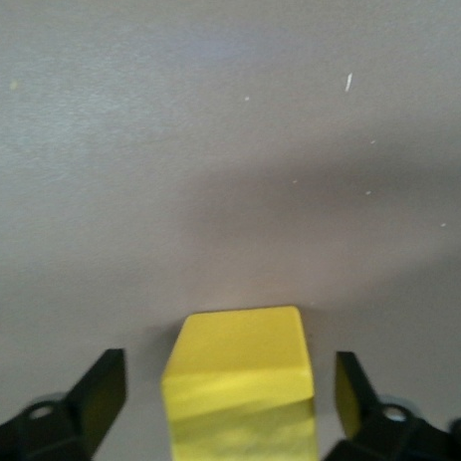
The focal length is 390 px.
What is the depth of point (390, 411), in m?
0.107
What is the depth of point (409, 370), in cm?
17.8
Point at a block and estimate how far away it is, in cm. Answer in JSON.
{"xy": [238, 386], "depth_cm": 12.3}
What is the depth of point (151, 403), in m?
0.183
